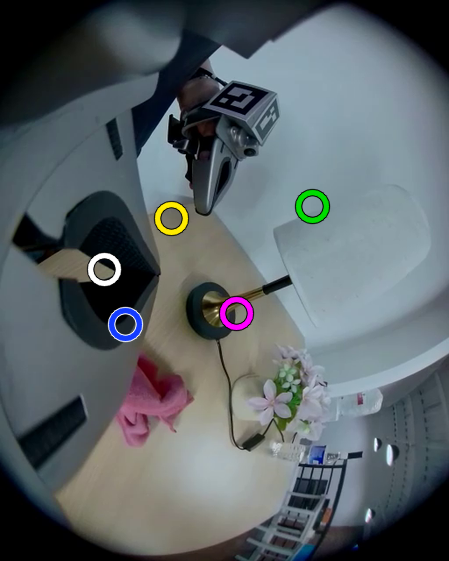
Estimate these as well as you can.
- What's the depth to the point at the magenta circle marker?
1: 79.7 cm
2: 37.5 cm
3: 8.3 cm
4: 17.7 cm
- 2
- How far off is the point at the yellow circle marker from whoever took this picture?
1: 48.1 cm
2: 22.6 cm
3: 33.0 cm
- 3
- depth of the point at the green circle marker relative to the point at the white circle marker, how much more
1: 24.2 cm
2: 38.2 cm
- 1
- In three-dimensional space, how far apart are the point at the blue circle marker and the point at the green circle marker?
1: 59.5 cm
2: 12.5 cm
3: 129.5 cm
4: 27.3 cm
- 1
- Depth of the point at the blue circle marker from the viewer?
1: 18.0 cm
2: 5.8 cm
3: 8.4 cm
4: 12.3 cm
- 2
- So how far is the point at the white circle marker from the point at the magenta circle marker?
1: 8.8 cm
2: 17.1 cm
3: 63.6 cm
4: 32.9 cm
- 4
